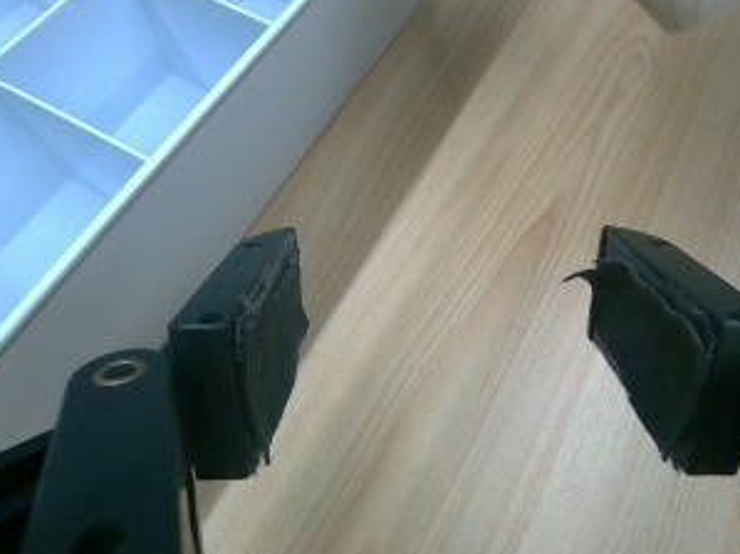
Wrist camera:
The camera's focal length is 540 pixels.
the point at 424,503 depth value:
6.9 in.
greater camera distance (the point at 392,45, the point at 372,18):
The point at 392,45.
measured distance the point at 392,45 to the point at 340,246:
4.2 in.
